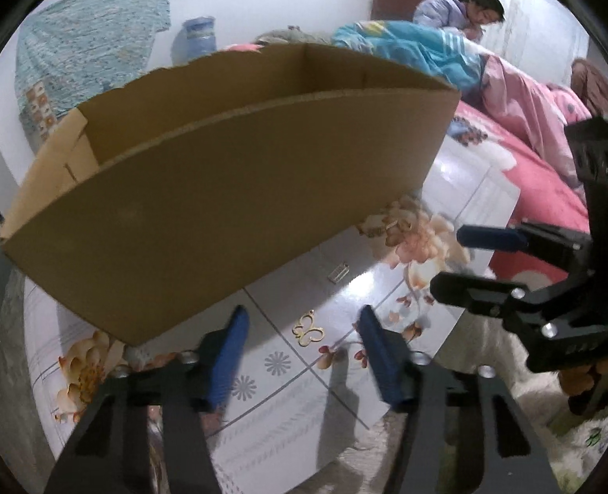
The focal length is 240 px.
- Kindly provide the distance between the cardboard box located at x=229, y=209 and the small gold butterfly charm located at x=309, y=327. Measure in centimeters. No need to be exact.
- 9 centimeters
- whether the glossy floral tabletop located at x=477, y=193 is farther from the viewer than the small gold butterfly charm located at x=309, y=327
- Yes
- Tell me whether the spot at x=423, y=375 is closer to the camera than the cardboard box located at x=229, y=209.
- Yes
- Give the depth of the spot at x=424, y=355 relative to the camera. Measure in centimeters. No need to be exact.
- 7 centimeters
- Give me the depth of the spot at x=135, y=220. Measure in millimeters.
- 68 millimeters
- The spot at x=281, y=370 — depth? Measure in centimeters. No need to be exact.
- 12 centimeters
